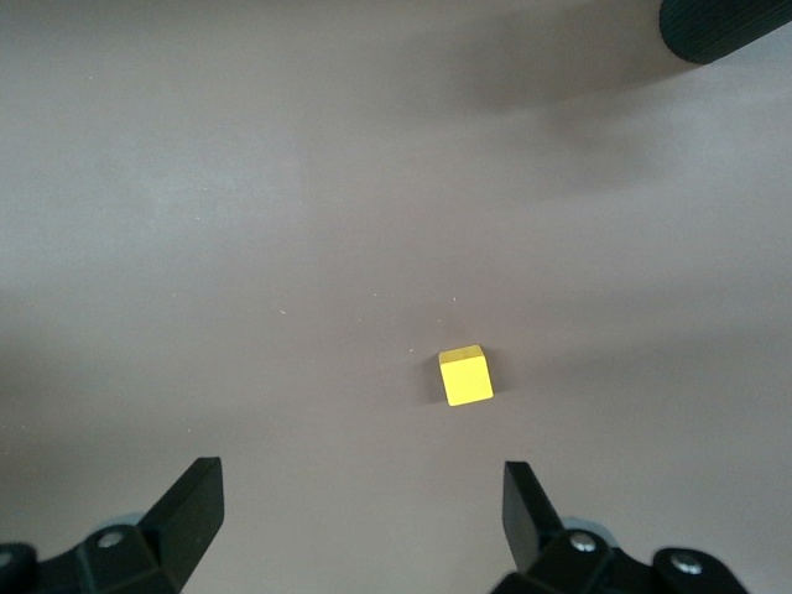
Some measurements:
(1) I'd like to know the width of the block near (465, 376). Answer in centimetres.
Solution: about 5.2 cm
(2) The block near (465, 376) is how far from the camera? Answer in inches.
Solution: about 20.4 in
